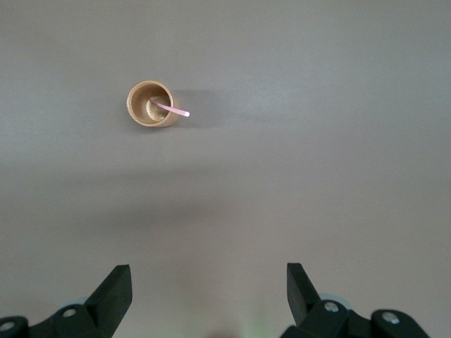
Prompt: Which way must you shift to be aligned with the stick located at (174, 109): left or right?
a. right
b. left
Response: b

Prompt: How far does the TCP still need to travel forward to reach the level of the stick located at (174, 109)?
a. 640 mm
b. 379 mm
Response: b

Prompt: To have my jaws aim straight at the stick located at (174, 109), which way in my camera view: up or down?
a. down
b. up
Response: b

